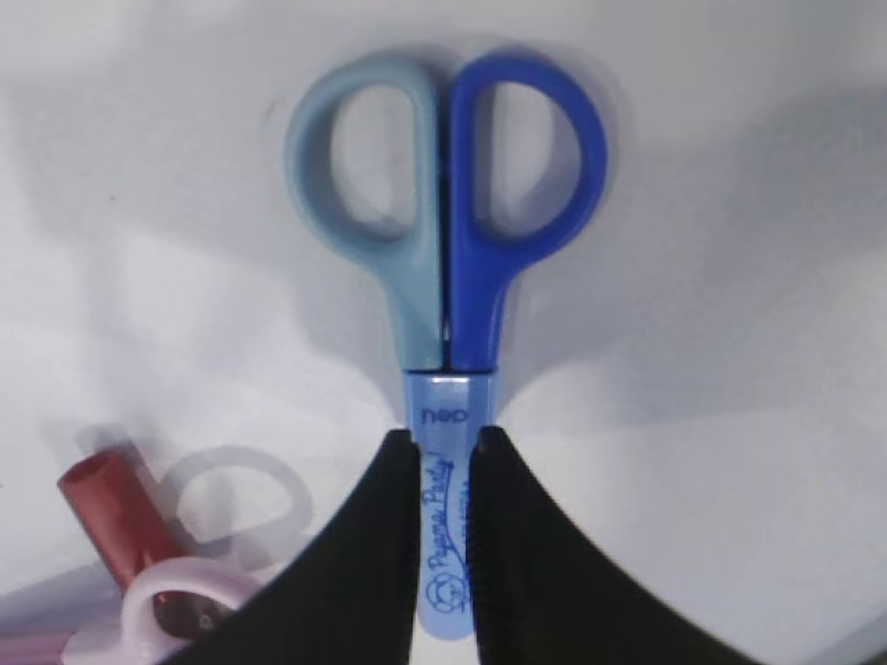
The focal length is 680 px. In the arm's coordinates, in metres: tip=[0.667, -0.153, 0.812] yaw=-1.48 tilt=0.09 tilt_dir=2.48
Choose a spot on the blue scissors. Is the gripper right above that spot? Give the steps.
Blue scissors: pixel (445, 273)
Where the gripper would land: (441, 420)
Gap right in the image ~ 0.001 m
Gap up in the image ~ 0.028 m
Image right, in the arm's axes = (cos(yaw), sin(yaw)) = (cos(-1.48), sin(-1.48)) = (0.091, -0.996)
Image up, in the arm's axes = (-sin(yaw), cos(yaw)) = (0.996, 0.091)
Move = gap right * image right + gap up * image up = 0.001 * (0.091, -0.996) + 0.028 * (0.996, 0.091) = (0.028, 0.002) m
Goal = tip + move = (0.667, -0.153) + (0.028, 0.002) = (0.695, -0.151) m
Length of the move = sqrt(0.028**2 + 0.002**2) = 0.028 m
Lined up (within 0.02 m)? 0.028 >= 0.02, so no
